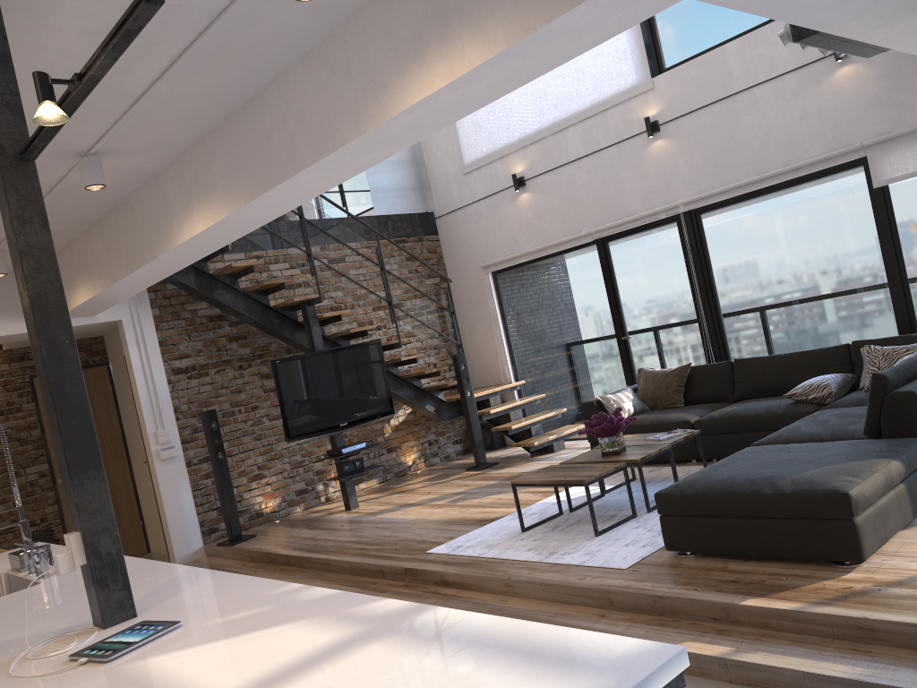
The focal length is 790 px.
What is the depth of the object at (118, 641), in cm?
215.3
